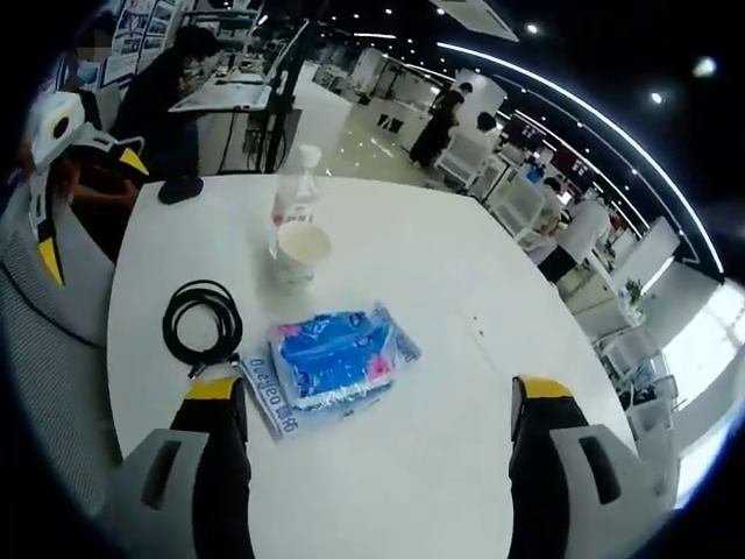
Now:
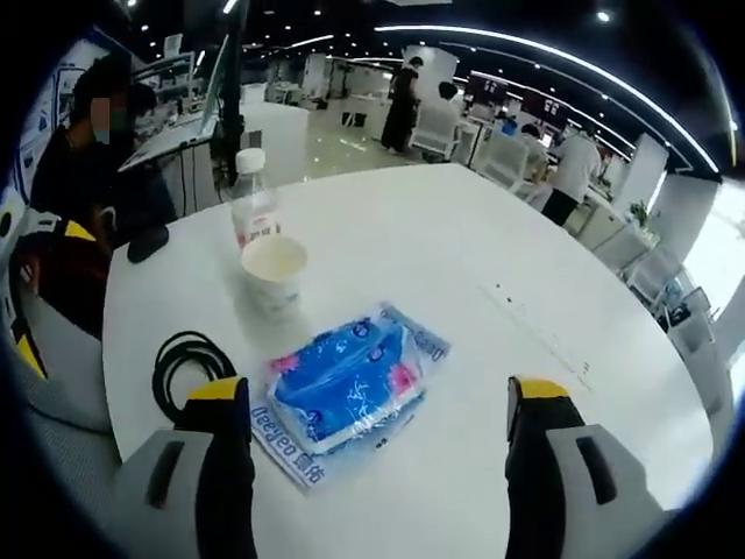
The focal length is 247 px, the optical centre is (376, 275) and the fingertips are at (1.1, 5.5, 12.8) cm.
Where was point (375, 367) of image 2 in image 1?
[359, 352]
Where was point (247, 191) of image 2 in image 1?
[294, 178]
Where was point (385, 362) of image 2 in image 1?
[368, 351]
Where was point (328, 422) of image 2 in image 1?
[312, 385]
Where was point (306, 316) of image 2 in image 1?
[313, 295]
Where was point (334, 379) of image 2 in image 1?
[326, 352]
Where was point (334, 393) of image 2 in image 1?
[323, 363]
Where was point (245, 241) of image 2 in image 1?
[281, 221]
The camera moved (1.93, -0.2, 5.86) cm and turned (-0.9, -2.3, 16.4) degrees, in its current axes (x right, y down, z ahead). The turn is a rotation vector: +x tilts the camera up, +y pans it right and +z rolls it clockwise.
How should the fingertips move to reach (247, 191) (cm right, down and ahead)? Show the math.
Match in image 1: (294, 178)
Lens distortion: too large to triangulate
Depth by eye ≈ 22.7 cm
Right of the camera ≈ -13.9 cm
Down from the camera ≈ -9.0 cm
From the fingertips = (right, down, depth) - fingertips = (-13.9, -9.0, 22.7) - (1.1, 5.5, 12.8) = (-15.0, -14.5, 9.9) cm
Would closing now pinch that exact spot? no
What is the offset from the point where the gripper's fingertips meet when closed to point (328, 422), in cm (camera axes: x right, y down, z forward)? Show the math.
Match in image 1: (312, 385)
Lens distortion: too large to triangulate
Depth by eye ≈ 17.8 cm
Right of the camera ≈ -4.0 cm
Down from the camera ≈ 12.4 cm
From the fingertips = (right, down, depth) - fingertips = (-4.0, 12.4, 17.8) - (1.1, 5.5, 12.8) = (-5.1, 6.9, 5.0) cm
Would closing now pinch that exact spot? no
